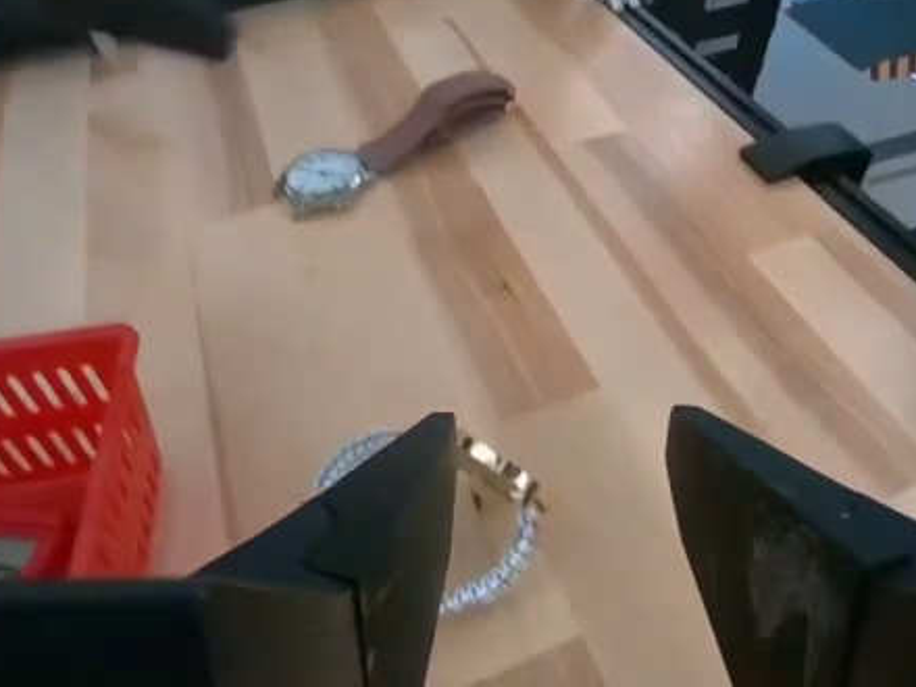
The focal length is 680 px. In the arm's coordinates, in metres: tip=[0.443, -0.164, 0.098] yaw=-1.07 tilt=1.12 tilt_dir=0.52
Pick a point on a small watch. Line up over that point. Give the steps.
Small watch: at (473, 504)
Where the gripper would land: (564, 651)
Offset right in the image: about -0.026 m
Offset up in the image: about 0.044 m
Image right, in the arm's axes = (cos(yaw), sin(yaw)) = (cos(-1.07), sin(-1.07)) = (0.480, -0.877)
Image up, in the arm's axes = (-sin(yaw), cos(yaw)) = (0.877, 0.480)
Move = offset right * image right + offset up * image up = -0.026 * (0.480, -0.877) + 0.044 * (0.877, 0.480) = (0.026, 0.044) m
Goal = tip + move = (0.443, -0.164) + (0.026, 0.044) = (0.469, -0.120) m
Distance to move = sqrt(0.026^2 + 0.044^2) = 0.051 m
Lined up already (within 0.02 m)? 0.051 >= 0.02, so no
